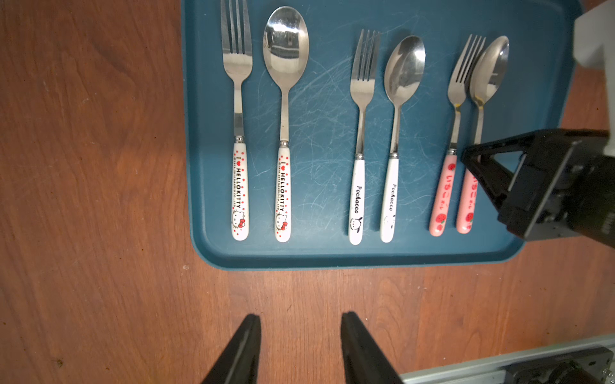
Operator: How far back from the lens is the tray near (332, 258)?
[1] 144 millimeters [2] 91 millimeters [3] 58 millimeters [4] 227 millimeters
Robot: 4
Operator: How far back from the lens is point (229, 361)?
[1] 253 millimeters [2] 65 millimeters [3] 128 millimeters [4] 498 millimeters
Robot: 2
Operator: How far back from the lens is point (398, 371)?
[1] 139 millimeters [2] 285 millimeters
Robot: 2
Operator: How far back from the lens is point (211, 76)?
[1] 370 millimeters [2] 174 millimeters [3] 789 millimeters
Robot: 2
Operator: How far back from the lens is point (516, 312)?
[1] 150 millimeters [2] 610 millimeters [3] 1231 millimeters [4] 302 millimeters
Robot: 4
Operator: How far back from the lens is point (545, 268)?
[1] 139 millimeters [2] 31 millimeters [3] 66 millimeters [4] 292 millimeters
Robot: 4
